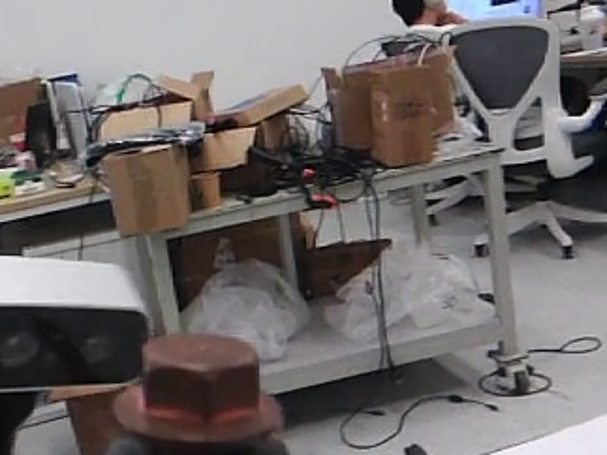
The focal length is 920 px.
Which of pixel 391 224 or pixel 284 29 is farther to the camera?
pixel 284 29

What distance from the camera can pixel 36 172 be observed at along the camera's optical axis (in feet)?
10.53

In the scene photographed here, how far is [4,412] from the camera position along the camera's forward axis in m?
0.21

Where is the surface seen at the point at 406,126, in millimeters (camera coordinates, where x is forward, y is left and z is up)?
(2491, -270, 265)

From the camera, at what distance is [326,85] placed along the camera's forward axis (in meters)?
2.68

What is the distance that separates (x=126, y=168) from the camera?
223.3 centimetres

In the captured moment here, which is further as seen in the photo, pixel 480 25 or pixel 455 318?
pixel 480 25

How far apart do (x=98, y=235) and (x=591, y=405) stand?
1503 millimetres

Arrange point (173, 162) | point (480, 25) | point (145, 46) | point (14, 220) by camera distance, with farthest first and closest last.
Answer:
point (145, 46) → point (480, 25) → point (14, 220) → point (173, 162)

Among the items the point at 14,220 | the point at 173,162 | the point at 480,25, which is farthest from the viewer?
the point at 480,25

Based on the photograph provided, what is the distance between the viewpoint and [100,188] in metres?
2.80

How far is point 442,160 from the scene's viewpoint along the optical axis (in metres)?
2.52

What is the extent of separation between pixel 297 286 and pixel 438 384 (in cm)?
55.8

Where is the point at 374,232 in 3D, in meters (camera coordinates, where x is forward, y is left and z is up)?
(2.864, -0.217, -0.015)

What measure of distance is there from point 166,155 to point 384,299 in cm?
85.0

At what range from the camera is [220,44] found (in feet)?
13.97

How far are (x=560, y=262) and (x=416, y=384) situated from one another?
3.818 ft

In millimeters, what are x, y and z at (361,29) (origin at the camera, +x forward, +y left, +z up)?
(4523, -273, 951)

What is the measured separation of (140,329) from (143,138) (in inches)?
85.97

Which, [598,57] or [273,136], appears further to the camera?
[598,57]

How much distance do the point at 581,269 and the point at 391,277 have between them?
1108 millimetres

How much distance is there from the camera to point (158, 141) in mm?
2328

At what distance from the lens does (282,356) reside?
2.69m
